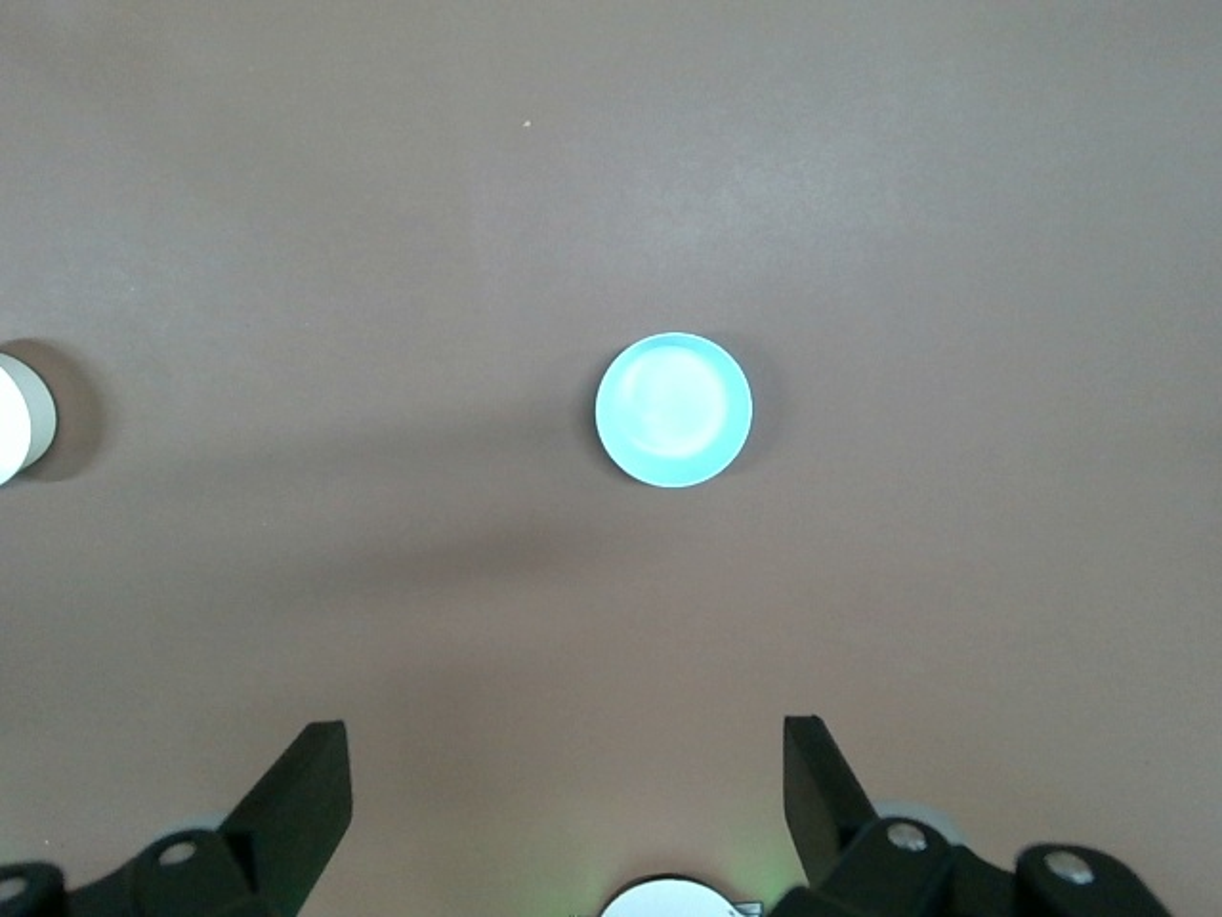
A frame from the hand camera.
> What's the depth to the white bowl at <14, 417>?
Somewhere near 56.2 cm.
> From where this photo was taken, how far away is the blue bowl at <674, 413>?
Somewhere near 60.2 cm.
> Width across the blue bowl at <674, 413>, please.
About 12.5 cm.
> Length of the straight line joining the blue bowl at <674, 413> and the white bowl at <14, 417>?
I get 51.2 cm.
